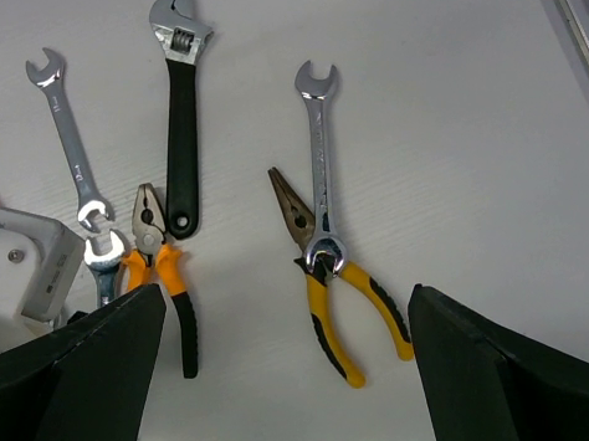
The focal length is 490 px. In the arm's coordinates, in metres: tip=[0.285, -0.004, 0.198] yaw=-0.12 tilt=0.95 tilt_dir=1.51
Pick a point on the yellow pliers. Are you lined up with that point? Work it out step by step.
Yellow pliers: pixel (319, 306)
Where the gripper would land if lowered straight down: (313, 283)
Offset right in the picture ≈ 0.005 m
Offset up in the picture ≈ -0.016 m
Picture right, in the arm's axes = (cos(yaw), sin(yaw)) = (cos(-0.12), sin(-0.12)) = (0.993, -0.120)
Picture up, in the arm's axes = (-sin(yaw), cos(yaw)) = (0.120, 0.993)
Move = offset right × picture right + offset up × picture up = 0.005 × (0.993, -0.120) + (-0.016) × (0.120, 0.993) = (0.003, -0.016) m
Target = tip + move = (0.285, -0.004) + (0.003, -0.016) = (0.288, -0.020) m
Length of the move = √(0.003² + (-0.016)²) = 0.016 m
Lined up (within 0.02 m)? 0.016 < 0.02, so yes
